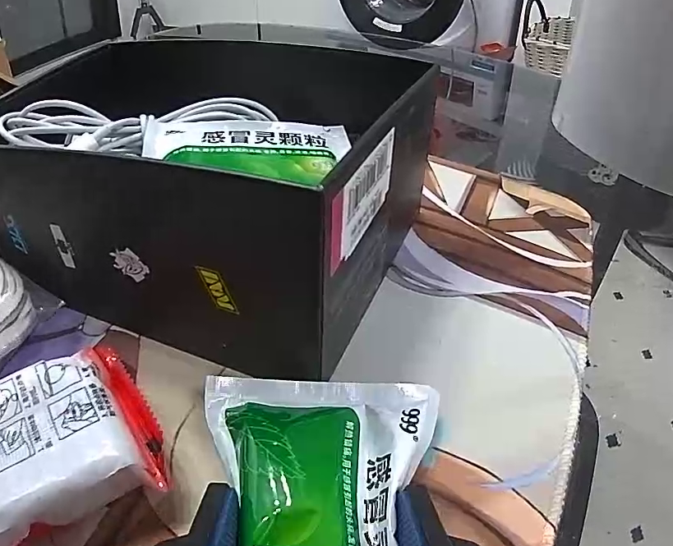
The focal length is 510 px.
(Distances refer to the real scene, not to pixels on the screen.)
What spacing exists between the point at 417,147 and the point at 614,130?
0.664 ft

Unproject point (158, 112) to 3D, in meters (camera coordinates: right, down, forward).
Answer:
(-0.092, -0.089, 0.249)

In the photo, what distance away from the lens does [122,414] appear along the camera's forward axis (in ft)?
0.408

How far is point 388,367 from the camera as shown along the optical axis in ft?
0.540

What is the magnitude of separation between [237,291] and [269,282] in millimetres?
12

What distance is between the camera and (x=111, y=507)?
0.121m

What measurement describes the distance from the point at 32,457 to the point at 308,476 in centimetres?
7.4

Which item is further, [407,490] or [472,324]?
[472,324]

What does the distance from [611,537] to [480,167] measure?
0.529 m

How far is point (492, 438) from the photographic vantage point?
145mm

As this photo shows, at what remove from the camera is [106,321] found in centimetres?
17.6

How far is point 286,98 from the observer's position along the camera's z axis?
8.78 inches

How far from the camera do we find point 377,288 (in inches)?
7.57

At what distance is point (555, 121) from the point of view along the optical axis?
361mm

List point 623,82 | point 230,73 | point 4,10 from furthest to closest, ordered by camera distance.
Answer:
point 4,10, point 623,82, point 230,73

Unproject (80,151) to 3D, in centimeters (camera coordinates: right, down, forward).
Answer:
(-7.0, -3.7, 12.7)

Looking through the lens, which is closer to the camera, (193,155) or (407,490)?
(407,490)

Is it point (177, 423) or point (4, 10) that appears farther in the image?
point (4, 10)

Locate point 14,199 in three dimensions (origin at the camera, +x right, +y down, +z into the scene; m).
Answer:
(-0.111, -0.032, 0.151)

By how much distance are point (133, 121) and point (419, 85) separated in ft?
0.386

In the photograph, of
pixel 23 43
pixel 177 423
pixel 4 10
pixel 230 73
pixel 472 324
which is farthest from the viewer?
pixel 23 43

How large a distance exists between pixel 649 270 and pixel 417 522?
1106mm

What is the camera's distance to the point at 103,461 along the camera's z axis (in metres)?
0.109
